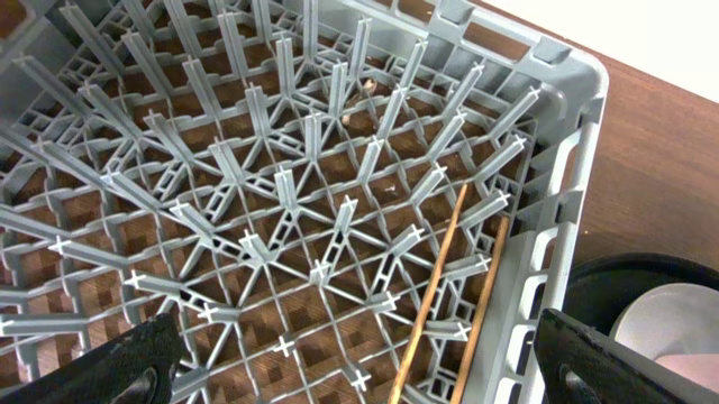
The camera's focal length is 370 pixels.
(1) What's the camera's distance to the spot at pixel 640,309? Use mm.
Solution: I'd say 348 mm.
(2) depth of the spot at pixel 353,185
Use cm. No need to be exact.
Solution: I'd estimate 36 cm.
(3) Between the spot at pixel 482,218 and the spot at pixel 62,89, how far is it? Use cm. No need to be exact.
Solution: Somewhere around 39 cm.
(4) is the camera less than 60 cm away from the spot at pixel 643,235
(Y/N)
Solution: Y
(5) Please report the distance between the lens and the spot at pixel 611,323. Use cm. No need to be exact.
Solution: About 36 cm.
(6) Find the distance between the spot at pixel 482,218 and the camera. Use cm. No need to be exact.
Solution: The camera is 35 cm from the spot at pixel 482,218.
